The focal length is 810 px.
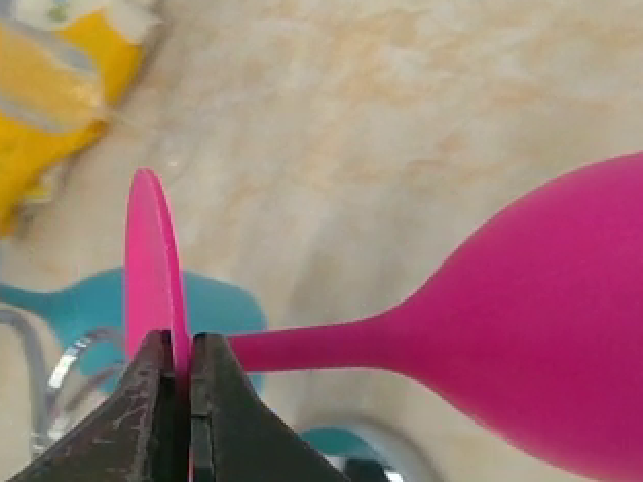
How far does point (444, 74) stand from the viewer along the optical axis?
0.507 m

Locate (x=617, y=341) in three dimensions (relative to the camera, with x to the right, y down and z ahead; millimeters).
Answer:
(54, 19, 157)

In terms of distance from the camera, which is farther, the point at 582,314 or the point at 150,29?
the point at 150,29

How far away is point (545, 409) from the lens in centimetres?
16.4

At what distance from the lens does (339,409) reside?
47.9cm

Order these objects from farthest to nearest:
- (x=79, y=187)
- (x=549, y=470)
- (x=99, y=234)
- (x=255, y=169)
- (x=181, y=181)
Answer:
(x=79, y=187), (x=99, y=234), (x=181, y=181), (x=255, y=169), (x=549, y=470)

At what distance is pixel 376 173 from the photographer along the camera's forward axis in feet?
1.697

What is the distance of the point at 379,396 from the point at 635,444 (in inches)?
12.20

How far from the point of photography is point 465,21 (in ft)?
1.669

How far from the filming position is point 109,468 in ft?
0.269

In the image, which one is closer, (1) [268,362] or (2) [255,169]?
(1) [268,362]

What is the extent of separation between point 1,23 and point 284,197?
235mm

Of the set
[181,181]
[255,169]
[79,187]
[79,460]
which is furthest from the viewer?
[79,187]

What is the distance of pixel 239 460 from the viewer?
8.6 centimetres

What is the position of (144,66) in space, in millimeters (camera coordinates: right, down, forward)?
(-163, -160, 724)

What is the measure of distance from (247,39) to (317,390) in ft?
0.969

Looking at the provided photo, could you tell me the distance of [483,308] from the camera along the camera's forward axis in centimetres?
16.6

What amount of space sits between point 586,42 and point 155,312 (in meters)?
0.363

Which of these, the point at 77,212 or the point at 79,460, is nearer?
the point at 79,460

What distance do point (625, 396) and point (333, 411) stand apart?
33.5cm

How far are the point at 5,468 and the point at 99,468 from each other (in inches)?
26.63

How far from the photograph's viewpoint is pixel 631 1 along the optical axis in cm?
44.4

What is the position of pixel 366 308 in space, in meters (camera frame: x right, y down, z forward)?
(0.025, 0.041, 0.491)
